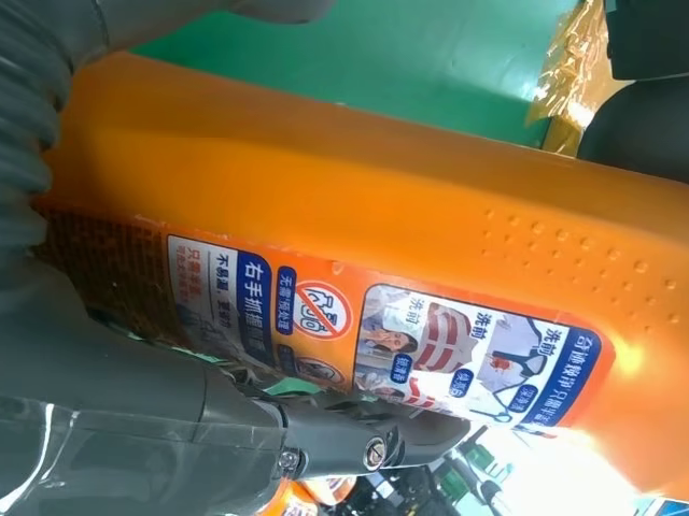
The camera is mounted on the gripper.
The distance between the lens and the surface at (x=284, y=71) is 245 millimetres.
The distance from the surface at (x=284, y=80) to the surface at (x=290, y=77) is 4 millimetres.
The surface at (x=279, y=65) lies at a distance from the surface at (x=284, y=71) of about 5 millimetres.
